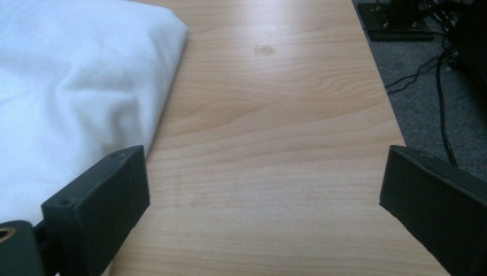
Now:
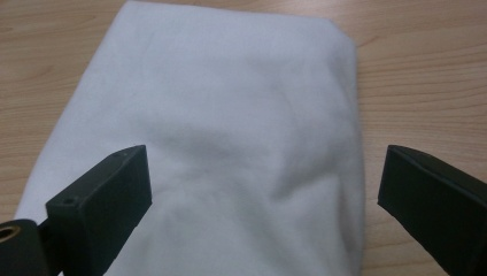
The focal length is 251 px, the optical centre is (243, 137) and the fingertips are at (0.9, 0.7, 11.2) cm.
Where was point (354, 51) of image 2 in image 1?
[185, 32]
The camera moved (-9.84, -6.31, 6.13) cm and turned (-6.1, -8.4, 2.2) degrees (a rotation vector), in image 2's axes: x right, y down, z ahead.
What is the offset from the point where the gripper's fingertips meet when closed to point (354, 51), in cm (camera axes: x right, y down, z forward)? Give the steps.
Same point in image 1: (185, 32)
Lens distortion: small
Without the rotation = (185, 32) rotated by (6.1, 8.4, -2.2) degrees = (216, 4)
Shift in x = 216 - 354 = -138 px
Pixels from centre = 216 - 243 = -27 px
Depth = (focal length × move right - pixels from centre × move ahead) / shift = (251 × (-9.84) - (-27) × 6.13) / (-138) = (-2469.84 - (-165.51)) / (-138) = -2304.33 / (-138) = 16.7 cm
Right of the camera = (x - centre x) × depth / focal length = (354 - 243) × 16.7 / 251 = 7.4 cm
Down from the camera = (y - centre y) × depth / focal length = (51 - 137) × 16.7 / 251 = -5.7 cm
From the fingertips = (right, down, depth) - fingertips = (7.4, -5.7, 16.7) - (0.9, 0.7, 11.2) = (6.5, -6.4, 5.5) cm
Is that point where the fingertips would close? no
